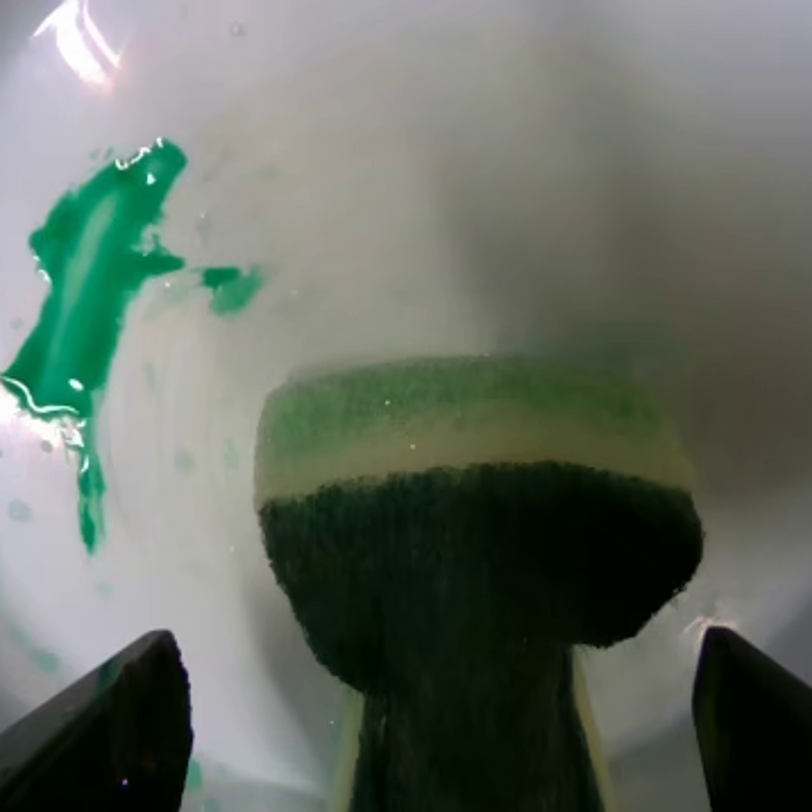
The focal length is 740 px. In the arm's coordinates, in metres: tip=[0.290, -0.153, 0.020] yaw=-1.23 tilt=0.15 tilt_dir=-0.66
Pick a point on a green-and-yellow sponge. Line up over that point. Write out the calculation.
Green-and-yellow sponge: at (477, 522)
Going straight down, the gripper lands at: (436, 671)
Error right in the picture ≈ 0.003 m
Error up in the picture ≈ 0.027 m
Picture right, in the arm's axes = (cos(yaw), sin(yaw)) = (cos(-1.23), sin(-1.23)) = (0.334, -0.942)
Picture up, in the arm's axes = (-sin(yaw), cos(yaw)) = (0.942, 0.334)
Move = error right · picture right + error up · picture up = 0.003 · (0.334, -0.942) + 0.027 · (0.942, 0.334) = (0.026, 0.006) m
Target = tip + move = (0.290, -0.153) + (0.026, 0.006) = (0.316, -0.147) m
Distance to move = √(0.026² + 0.006²) = 0.027 m
Already lined up (within 0.02 m)? 0.027 ≥ 0.02, so no
